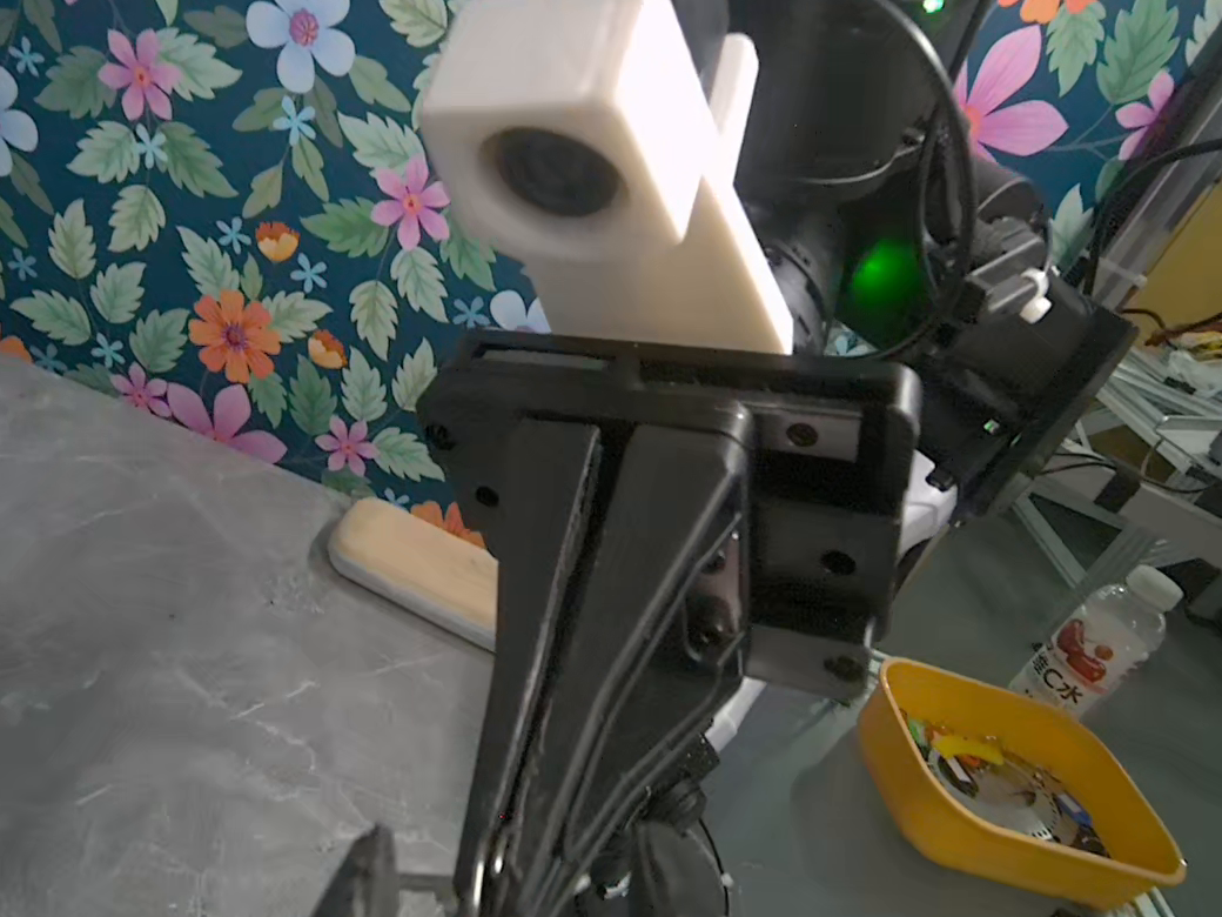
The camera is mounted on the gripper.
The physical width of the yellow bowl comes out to 263 mm.
